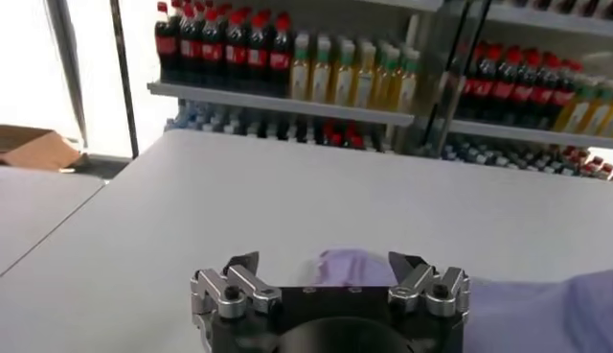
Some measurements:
1. Am I right that the T-shirt at (352, 269) is closer to the camera than the surface at (531, 249), or not?
Yep
2. Of the surface at (168, 29) and the surface at (32, 338), which sits deeper in the scene?
The surface at (168, 29), it's more distant.
3. What's the spatial distance between the surface at (545, 133) and the T-shirt at (352, 269)?
Best guess: 1142 mm.
4. Who's closer to the camera, the surface at (609, 175) or the surface at (186, 92)?
Pretty sure it's the surface at (186, 92).
5. At what distance from the camera does the surface at (545, 133) appear?
Approximately 1101 mm.
6. Find the distance between the surface at (594, 166) and the camera.
Its depth is about 1220 mm.
7. Judging from the image, how far is the surface at (594, 166) from the surface at (531, 249)?
It comes to 1197 mm.
